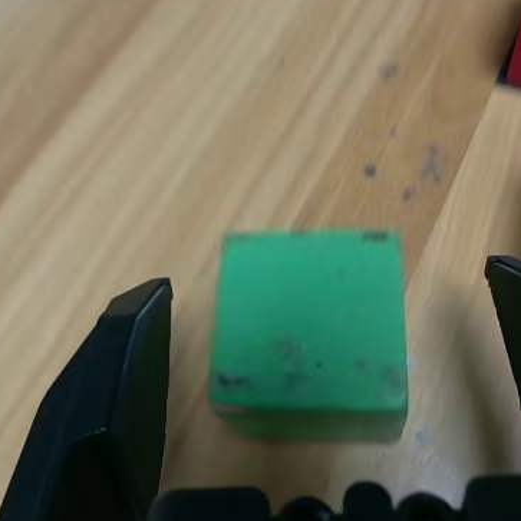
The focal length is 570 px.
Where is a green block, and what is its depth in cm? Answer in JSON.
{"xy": [307, 335], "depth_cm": 12.2}
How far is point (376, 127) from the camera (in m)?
0.195
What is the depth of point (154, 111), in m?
0.213
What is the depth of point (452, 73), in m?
0.202
